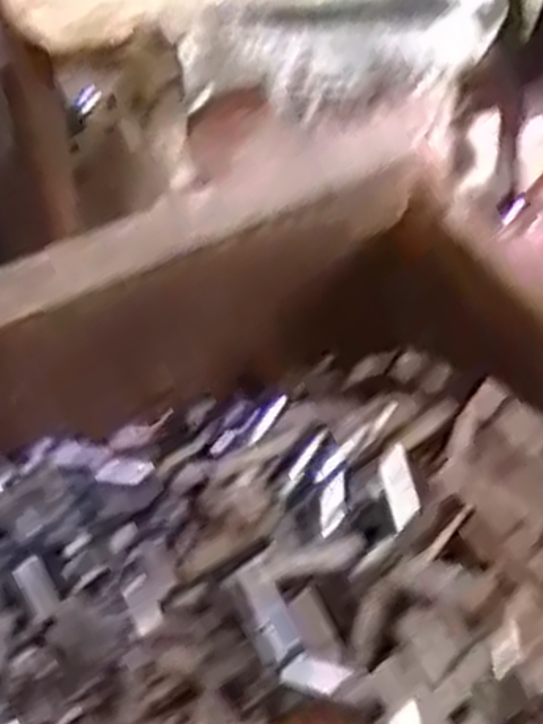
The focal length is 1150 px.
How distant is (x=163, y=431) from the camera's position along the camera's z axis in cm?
49.3

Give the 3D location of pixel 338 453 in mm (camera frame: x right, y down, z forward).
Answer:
(27, 37, 455)

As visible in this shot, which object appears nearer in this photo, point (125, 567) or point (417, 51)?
point (125, 567)

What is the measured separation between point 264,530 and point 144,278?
107 mm

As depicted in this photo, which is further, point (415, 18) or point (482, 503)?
point (415, 18)

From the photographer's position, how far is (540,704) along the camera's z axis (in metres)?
0.402

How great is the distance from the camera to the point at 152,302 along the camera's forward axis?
1.495 feet

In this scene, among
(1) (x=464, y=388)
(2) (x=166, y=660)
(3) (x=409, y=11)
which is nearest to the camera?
(2) (x=166, y=660)

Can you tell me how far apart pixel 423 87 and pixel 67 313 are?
643 millimetres

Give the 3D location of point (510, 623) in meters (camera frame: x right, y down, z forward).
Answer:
(0.089, 0.098, 0.420)

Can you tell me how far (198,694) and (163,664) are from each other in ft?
0.056

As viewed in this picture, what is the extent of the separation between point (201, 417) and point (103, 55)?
0.581 meters

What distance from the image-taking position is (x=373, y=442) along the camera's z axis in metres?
0.466

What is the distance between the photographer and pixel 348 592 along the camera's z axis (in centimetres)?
43.7

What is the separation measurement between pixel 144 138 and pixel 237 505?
23.02 inches

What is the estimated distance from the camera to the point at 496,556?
440mm

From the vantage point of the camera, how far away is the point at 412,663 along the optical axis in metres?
0.419

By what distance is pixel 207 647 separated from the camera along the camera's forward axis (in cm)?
41.9

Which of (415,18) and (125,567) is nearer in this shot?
(125,567)

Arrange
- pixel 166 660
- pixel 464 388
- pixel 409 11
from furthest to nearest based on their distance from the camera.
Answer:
pixel 409 11, pixel 464 388, pixel 166 660

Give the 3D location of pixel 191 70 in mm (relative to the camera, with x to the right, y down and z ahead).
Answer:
(-61, -221, 923)

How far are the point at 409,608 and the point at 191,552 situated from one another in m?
0.087

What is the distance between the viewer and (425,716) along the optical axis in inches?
15.91
